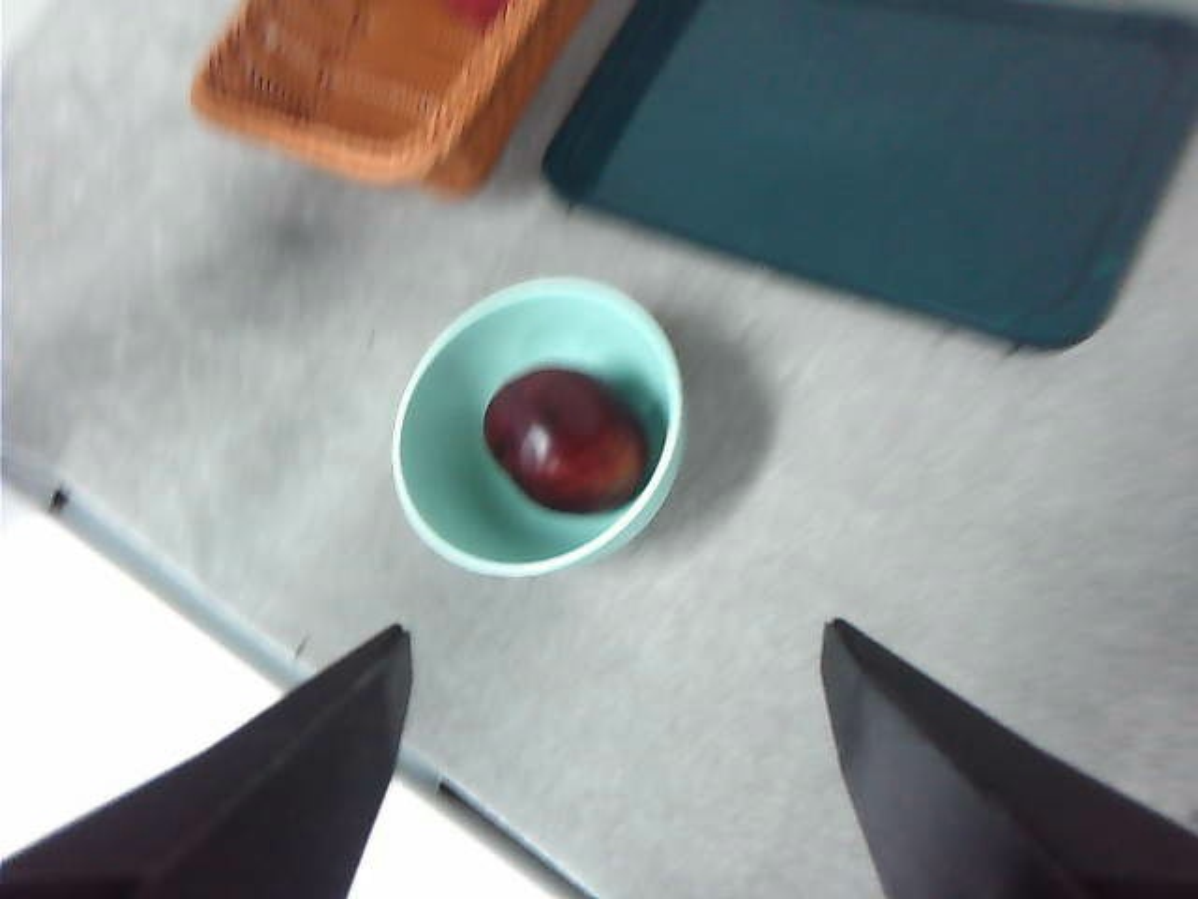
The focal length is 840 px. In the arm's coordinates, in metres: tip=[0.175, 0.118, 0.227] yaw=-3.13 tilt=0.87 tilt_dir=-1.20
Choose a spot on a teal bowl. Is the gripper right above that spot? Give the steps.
Teal bowl: pixel (568, 323)
Going straight down, the gripper lands at: (835, 758)
Error right in the image ≈ -0.086 m
Error up in the image ≈ 0.169 m
Image right, in the arm's axes = (cos(yaw), sin(yaw)) = (cos(-3.13), sin(-3.13)) = (-1.000, -0.012)
Image up, in the arm's axes = (-sin(yaw), cos(yaw)) = (0.012, -1.000)
Move = error right × image right + error up × image up = -0.086 × (-1.000, -0.012) + 0.169 × (0.012, -1.000) = (0.088, -0.168) m
Goal = tip + move = (0.175, 0.118) + (0.088, -0.168) = (0.263, -0.050) m
Distance to move = √(0.088² + (-0.168)²) = 0.190 m
Lined up (within 0.02 m)? 0.190 ≥ 0.02, so no
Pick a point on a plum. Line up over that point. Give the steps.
Plum: pixel (558, 431)
Going straight down, the gripper lands at: (835, 758)
Error right in the image ≈ -0.082 m
Error up in the image ≈ 0.112 m
Image right, in the arm's axes = (cos(yaw), sin(yaw)) = (cos(-3.13), sin(-3.13)) = (-1.000, -0.012)
Image up, in the arm's axes = (-sin(yaw), cos(yaw)) = (0.012, -1.000)
Move = error right × image right + error up × image up = -0.082 × (-1.000, -0.012) + 0.112 × (0.012, -1.000) = (0.083, -0.111) m
Goal = tip + move = (0.175, 0.118) + (0.083, -0.111) = (0.258, 0.007) m
Distance to move = √(0.083² + (-0.111)²) = 0.139 m
Already lined up (within 0.02 m)? 0.139 ≥ 0.02, so no
